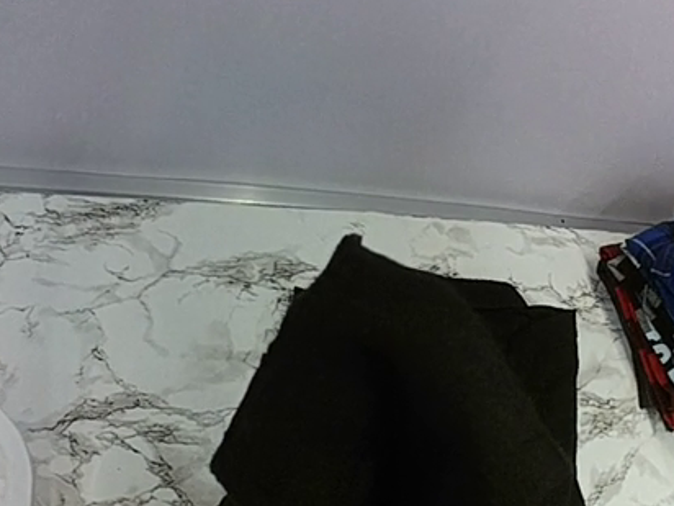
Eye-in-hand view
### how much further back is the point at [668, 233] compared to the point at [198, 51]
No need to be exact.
It's 5in farther away.

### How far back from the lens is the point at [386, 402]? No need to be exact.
I'd estimate 3in.

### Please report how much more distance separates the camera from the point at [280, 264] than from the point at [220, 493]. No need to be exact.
by 5in

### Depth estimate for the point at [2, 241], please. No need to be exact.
Approximately 16in.

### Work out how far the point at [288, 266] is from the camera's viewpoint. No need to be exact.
Roughly 19in.

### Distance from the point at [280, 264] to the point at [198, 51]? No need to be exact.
Estimated: 8in.

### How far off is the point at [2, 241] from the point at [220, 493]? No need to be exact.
They're about 11in apart.

